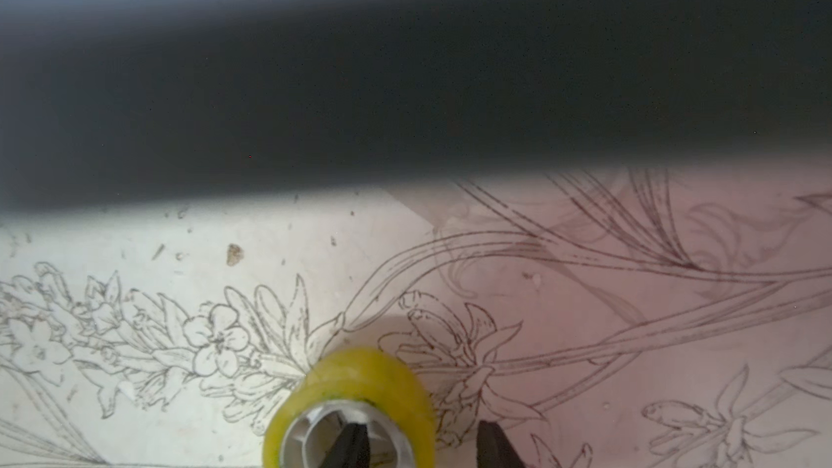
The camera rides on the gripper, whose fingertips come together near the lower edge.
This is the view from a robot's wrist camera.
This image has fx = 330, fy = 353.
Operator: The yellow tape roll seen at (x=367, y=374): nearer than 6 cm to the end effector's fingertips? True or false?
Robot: True.
